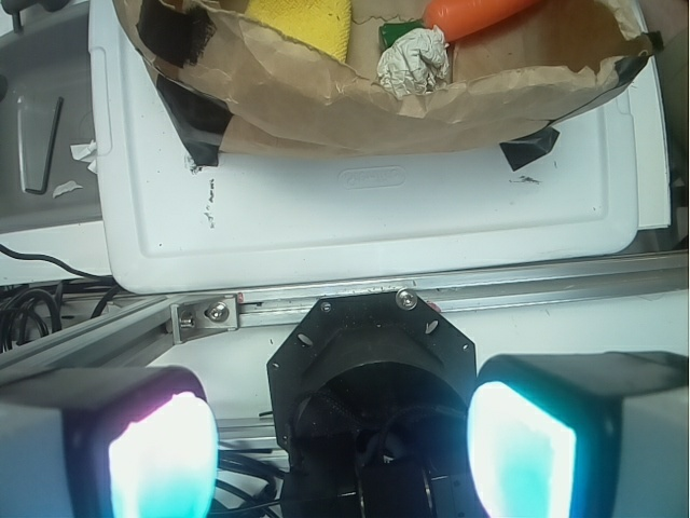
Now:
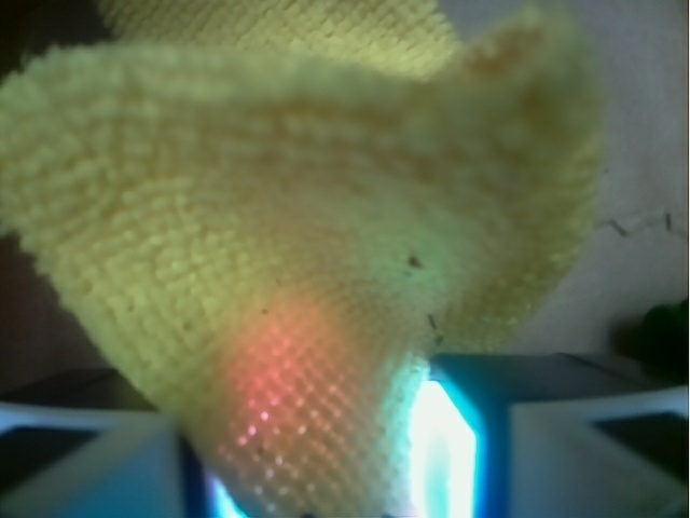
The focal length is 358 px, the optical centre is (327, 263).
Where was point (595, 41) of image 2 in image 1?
out of view
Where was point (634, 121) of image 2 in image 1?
out of view
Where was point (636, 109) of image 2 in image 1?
out of view
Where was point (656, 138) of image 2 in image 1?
out of view
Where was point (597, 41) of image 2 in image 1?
out of view
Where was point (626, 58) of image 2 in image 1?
out of view
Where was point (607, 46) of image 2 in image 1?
out of view
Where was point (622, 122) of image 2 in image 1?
out of view
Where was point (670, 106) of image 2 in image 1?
out of view
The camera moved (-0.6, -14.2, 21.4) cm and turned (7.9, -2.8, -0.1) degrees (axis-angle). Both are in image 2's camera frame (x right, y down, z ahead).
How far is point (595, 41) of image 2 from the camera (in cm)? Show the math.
In image 1: out of view, so can't triangulate
Depth ≈ 7.3 cm
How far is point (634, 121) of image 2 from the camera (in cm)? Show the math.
In image 1: out of view, so can't triangulate
Depth ≈ 7.0 cm
